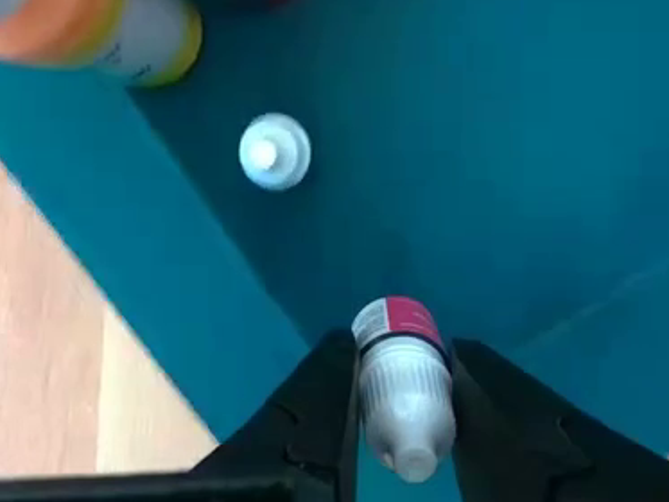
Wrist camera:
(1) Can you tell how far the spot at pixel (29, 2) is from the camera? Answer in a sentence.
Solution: The distance between the lens and the spot at pixel (29, 2) is 95 millimetres.
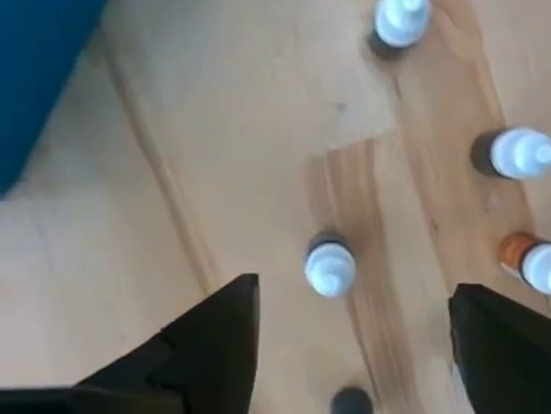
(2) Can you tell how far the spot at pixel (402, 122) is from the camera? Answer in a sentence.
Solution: The distance between the lens and the spot at pixel (402, 122) is 189 millimetres.
